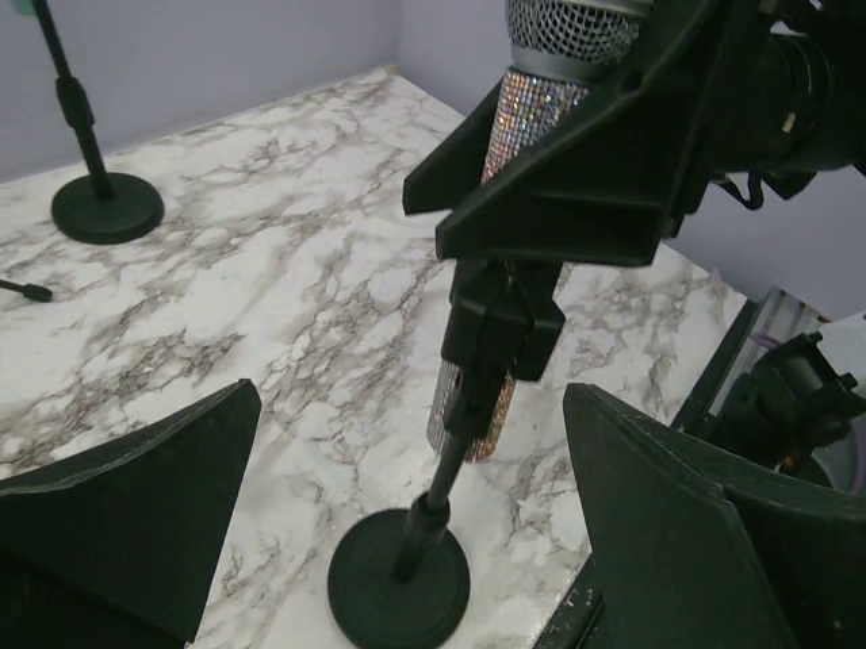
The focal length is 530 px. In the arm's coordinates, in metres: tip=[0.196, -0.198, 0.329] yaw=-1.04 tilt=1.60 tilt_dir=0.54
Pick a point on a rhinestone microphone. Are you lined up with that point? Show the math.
Rhinestone microphone: at (566, 41)
Going straight down, the gripper lands at: (337, 640)
Gap right in the image ≈ 0.036 m
Gap up in the image ≈ 0.099 m
Image right, in the arm's axes = (cos(yaw), sin(yaw)) = (cos(-1.04), sin(-1.04)) = (0.506, -0.862)
Image up, in the arm's axes = (-sin(yaw), cos(yaw)) = (0.862, 0.506)
Move = gap right · image right + gap up · image up = 0.036 · (0.506, -0.862) + 0.099 · (0.862, 0.506) = (0.104, 0.019) m
New position = tip + move = (0.196, -0.198) + (0.104, 0.019) = (0.300, -0.179) m
Distance to move = √(0.104² + 0.019²) = 0.106 m
Lined up (within 0.02 m)? 0.106 ≥ 0.02, so no
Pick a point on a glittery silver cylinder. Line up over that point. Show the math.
Glittery silver cylinder: at (533, 102)
Going straight down, the gripper lands at: (337, 640)
Gap right in the image ≈ 0.032 m
Gap up in the image ≈ 0.096 m
Image right, in the arm's axes = (cos(yaw), sin(yaw)) = (cos(-1.04), sin(-1.04)) = (0.506, -0.862)
Image up, in the arm's axes = (-sin(yaw), cos(yaw)) = (0.862, 0.506)
Move = gap right · image right + gap up · image up = 0.032 · (0.506, -0.862) + 0.096 · (0.862, 0.506) = (0.099, 0.021) m
New position = tip + move = (0.196, -0.198) + (0.099, 0.021) = (0.295, -0.177) m
Distance to move = √(0.099² + 0.021²) = 0.101 m
Already lined up (within 0.02 m)? 0.101 ≥ 0.02, so no
